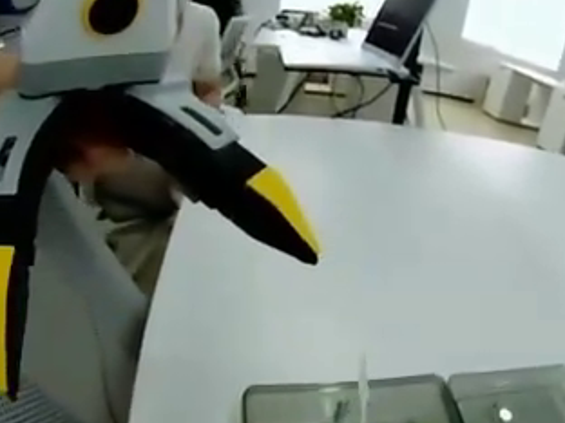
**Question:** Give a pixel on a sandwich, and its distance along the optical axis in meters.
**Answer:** I can't answer that: there isn't a sandwich in the photo.

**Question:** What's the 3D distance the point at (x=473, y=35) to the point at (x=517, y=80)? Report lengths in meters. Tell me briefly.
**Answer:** 0.89 m or so.

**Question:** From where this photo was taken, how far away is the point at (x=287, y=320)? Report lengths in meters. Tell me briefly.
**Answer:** Depth: 0.29 m.

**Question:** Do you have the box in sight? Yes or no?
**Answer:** yes

